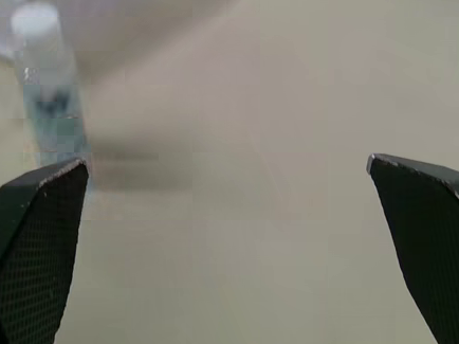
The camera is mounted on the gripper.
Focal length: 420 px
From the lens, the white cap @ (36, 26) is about 18.7 cm away.
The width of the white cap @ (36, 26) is 2.1 cm.
